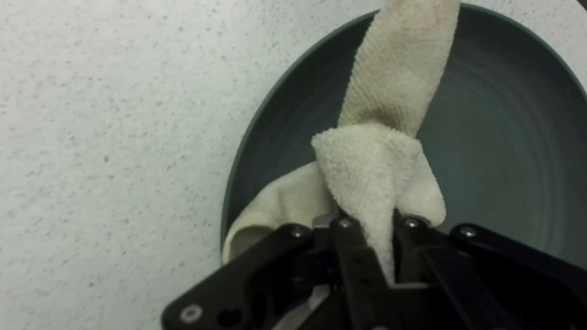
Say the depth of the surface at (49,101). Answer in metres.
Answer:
0.174
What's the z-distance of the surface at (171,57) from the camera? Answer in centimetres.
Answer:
18.5
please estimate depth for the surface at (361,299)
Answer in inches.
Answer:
3.2
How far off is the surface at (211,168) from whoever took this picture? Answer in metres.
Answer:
0.194
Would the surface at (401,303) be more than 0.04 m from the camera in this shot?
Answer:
yes
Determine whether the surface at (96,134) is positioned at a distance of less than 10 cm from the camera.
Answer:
no
